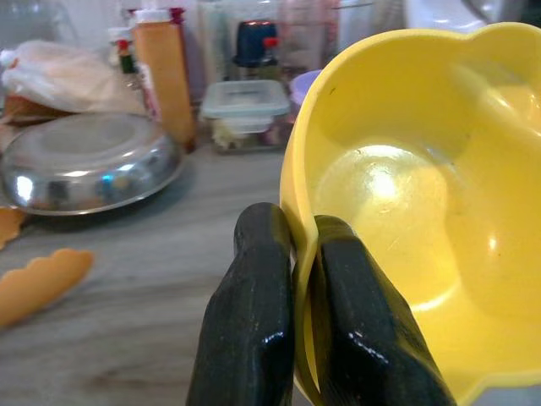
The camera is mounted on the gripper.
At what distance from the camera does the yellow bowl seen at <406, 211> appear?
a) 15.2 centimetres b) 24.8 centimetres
a
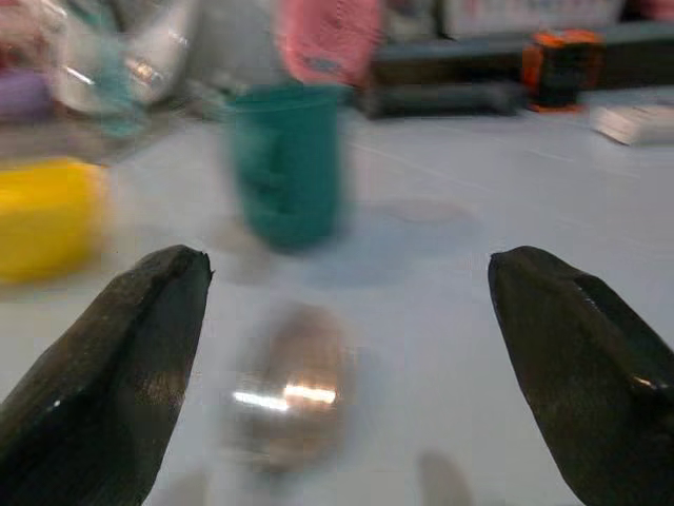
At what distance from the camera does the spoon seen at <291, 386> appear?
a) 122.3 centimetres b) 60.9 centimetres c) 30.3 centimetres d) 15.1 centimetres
d
